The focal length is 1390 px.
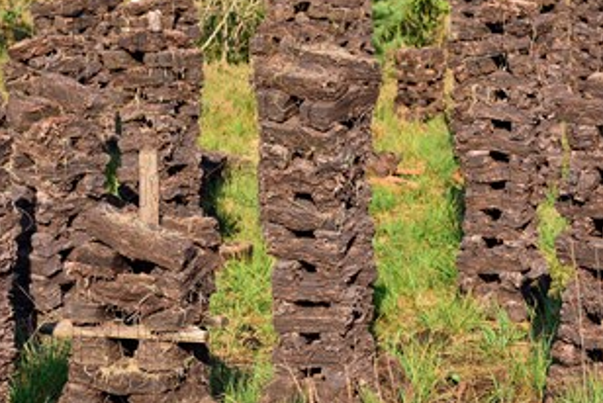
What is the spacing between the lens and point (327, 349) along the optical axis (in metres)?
9.05

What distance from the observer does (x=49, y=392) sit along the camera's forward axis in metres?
8.87

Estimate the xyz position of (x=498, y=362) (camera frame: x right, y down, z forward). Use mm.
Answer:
(1442, 1185, 10224)

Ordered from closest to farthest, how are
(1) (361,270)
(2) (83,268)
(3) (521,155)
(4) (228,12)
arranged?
(2) (83,268)
(1) (361,270)
(3) (521,155)
(4) (228,12)

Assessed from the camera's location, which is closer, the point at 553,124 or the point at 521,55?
the point at 521,55

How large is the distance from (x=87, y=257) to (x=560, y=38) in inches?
454

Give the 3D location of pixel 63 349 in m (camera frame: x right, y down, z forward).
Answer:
(-1.67, 1.03, 9.68)

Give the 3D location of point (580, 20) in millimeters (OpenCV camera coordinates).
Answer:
(3826, -2482, 19296)

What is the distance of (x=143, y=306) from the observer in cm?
756

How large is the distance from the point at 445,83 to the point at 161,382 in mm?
16539

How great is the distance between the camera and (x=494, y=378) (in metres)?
9.41

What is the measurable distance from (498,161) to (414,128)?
8.09 meters

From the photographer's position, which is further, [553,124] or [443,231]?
[553,124]

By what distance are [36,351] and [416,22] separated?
1799cm

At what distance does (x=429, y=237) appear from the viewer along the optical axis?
541 inches

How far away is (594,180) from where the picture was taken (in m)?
9.08

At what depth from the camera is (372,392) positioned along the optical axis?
9.02 metres

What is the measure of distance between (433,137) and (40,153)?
890 cm

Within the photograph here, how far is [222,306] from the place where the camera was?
1167cm

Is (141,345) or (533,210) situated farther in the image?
(533,210)

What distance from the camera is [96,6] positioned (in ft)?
51.9

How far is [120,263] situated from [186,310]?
447mm

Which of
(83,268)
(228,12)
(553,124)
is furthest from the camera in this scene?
(228,12)
